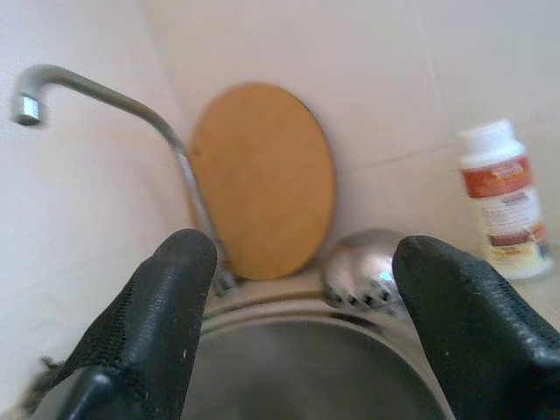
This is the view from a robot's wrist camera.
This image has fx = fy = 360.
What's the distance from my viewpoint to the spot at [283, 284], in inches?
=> 19 in, roughly.
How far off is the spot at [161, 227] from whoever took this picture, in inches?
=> Estimated at 22 in.
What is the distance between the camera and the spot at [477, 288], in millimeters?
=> Close to 68 mm.
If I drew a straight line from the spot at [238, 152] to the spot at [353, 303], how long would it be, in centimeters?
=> Just about 28 cm.
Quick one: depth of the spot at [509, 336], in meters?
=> 0.06 m.
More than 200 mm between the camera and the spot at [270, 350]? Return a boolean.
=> true
